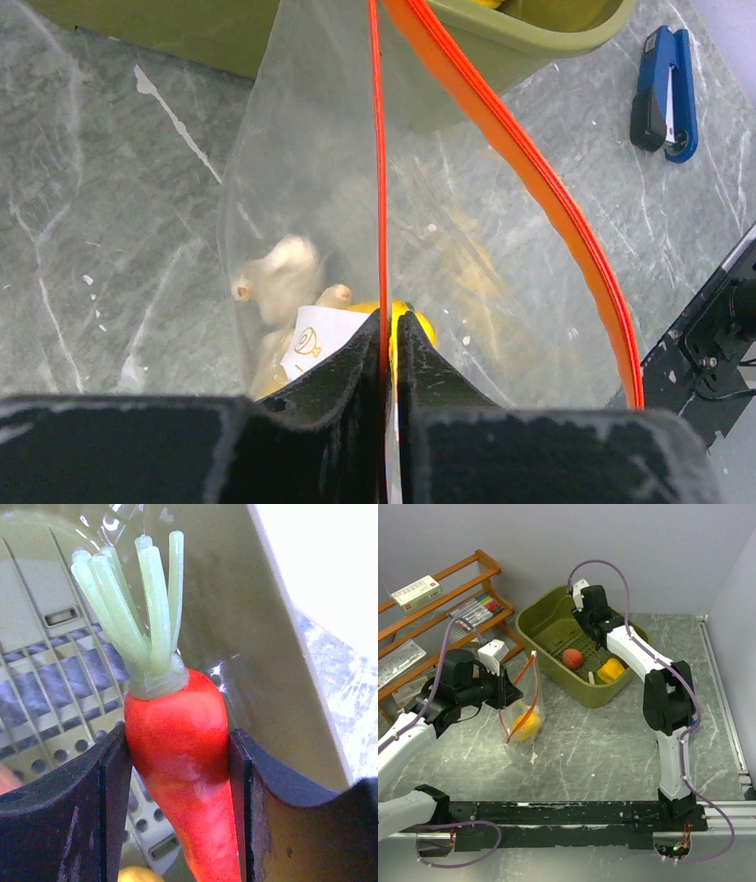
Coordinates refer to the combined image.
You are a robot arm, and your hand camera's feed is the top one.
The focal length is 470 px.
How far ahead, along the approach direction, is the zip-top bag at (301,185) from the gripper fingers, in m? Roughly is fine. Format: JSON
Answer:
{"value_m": 0.18}
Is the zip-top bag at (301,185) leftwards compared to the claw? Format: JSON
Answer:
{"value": true}
